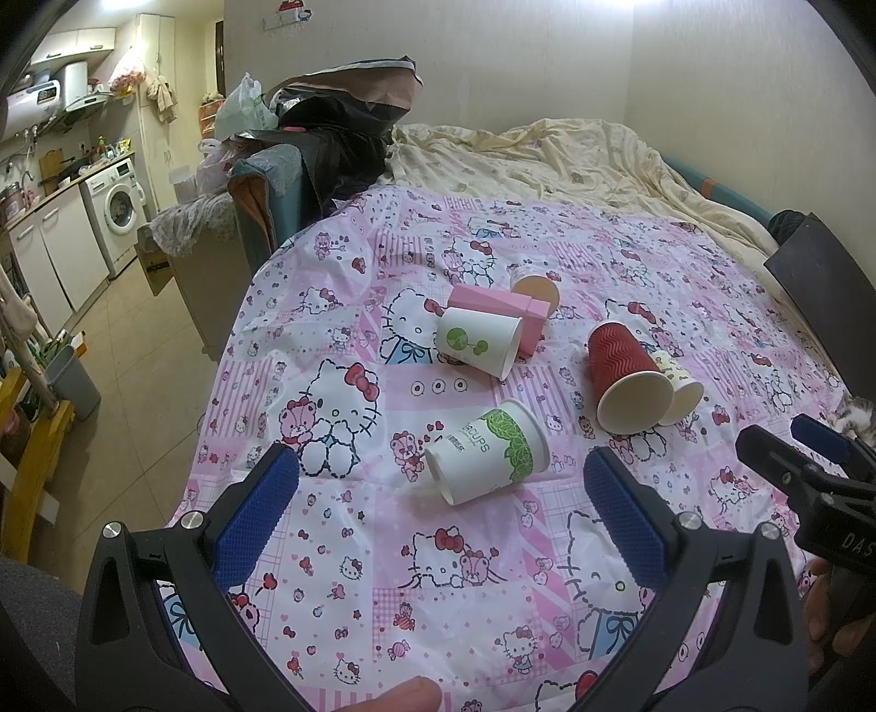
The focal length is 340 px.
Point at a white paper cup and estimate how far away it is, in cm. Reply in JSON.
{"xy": [500, 448], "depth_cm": 23.8}
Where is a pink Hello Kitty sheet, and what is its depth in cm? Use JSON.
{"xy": [506, 597], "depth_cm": 19.7}
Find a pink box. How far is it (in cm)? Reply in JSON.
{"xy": [503, 302], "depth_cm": 38.9}
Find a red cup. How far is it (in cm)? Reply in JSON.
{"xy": [630, 391], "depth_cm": 29.0}
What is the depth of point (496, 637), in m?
0.168
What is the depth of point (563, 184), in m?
1.052
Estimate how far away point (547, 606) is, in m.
0.187
